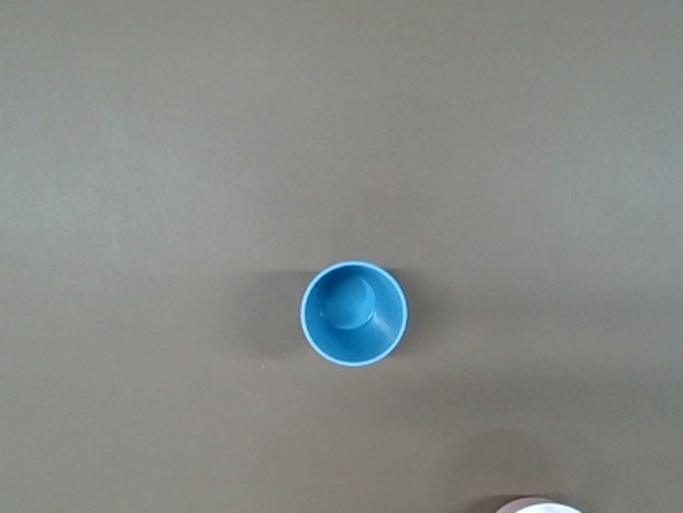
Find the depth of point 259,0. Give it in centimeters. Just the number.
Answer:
59.8
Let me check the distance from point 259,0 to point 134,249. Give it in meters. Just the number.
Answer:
0.254
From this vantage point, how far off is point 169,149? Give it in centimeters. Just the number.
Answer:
59.5
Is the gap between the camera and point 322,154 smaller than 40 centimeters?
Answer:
No.
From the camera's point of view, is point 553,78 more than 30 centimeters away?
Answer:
Yes.
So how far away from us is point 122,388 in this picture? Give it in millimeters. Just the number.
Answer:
596
